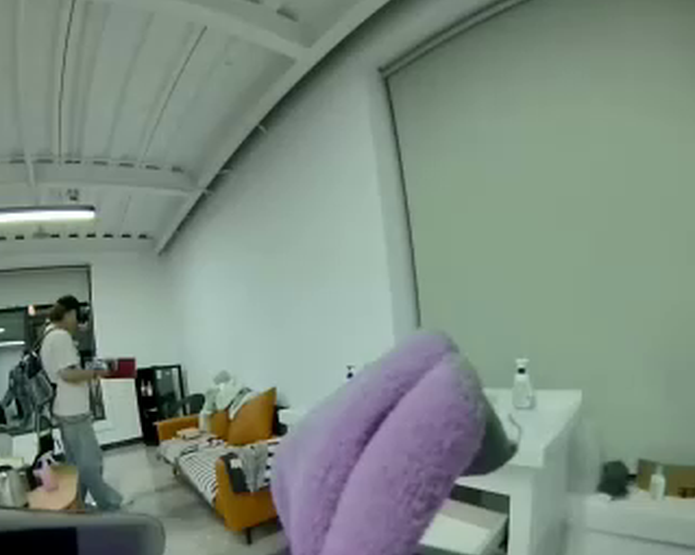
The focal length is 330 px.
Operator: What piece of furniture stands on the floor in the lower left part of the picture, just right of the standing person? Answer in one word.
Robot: Sofa
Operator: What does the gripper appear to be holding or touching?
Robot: A fuzzy purple cloth
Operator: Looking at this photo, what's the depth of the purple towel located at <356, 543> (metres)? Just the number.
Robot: 0.06
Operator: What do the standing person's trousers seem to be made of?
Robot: They seem to be made of denim.
